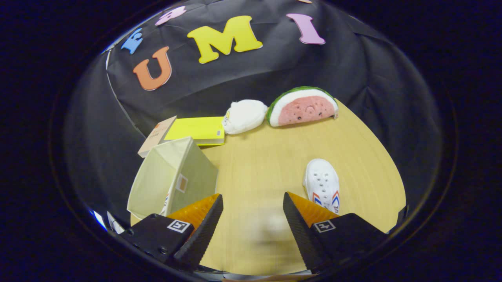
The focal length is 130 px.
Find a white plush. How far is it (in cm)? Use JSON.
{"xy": [244, 115], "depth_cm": 46.0}
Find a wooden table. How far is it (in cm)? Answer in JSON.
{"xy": [266, 164], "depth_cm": 38.4}
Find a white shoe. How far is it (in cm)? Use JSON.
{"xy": [322, 181], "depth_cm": 24.4}
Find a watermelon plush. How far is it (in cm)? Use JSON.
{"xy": [303, 106], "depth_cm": 41.7}
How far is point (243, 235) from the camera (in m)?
0.23
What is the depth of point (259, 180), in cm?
34.7
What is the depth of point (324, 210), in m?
0.09
